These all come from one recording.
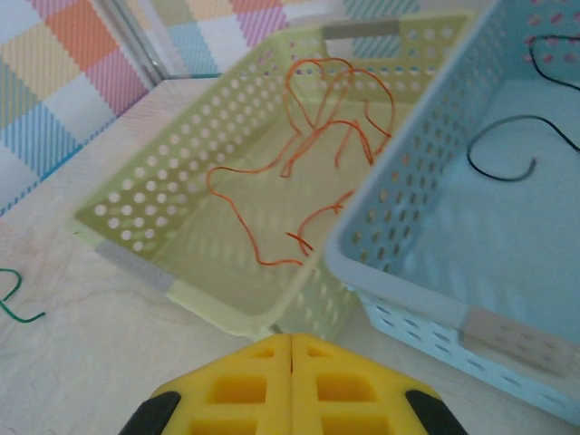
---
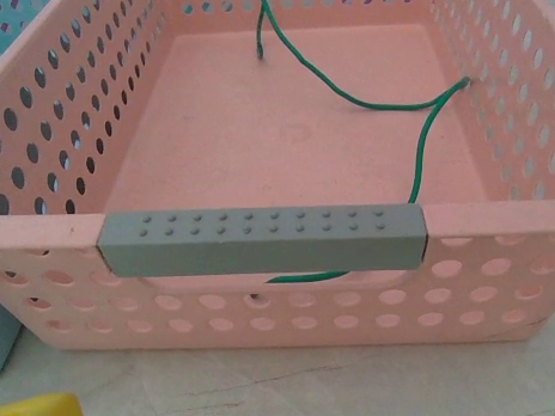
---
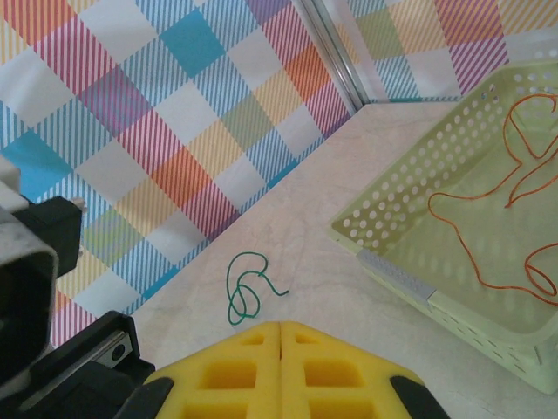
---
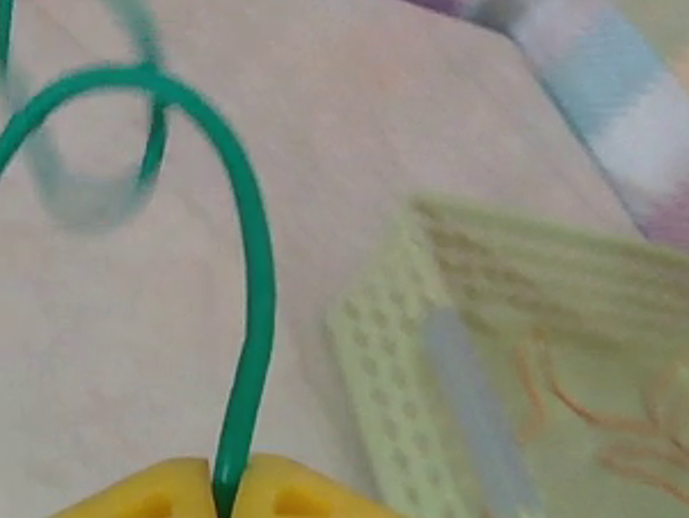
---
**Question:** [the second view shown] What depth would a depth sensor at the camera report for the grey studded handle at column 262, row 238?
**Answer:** approx. 4.4 in

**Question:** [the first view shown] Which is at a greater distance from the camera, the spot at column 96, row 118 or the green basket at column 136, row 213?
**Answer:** the spot at column 96, row 118

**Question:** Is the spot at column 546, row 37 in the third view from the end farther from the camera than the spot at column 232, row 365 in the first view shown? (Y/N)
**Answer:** Y

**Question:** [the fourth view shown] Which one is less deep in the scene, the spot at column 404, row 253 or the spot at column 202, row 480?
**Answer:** the spot at column 202, row 480

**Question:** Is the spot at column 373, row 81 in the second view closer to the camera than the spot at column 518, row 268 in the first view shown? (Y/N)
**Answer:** N

